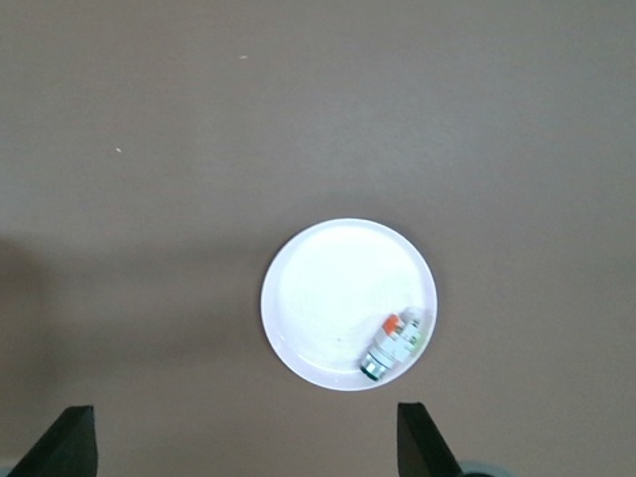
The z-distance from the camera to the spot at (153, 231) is 54.8 centimeters.
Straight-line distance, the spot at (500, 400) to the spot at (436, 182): 25.0 centimeters.
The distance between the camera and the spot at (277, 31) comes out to 53.3 centimeters.
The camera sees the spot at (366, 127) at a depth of 54.7 centimeters.
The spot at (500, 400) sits 58.0 centimeters from the camera.
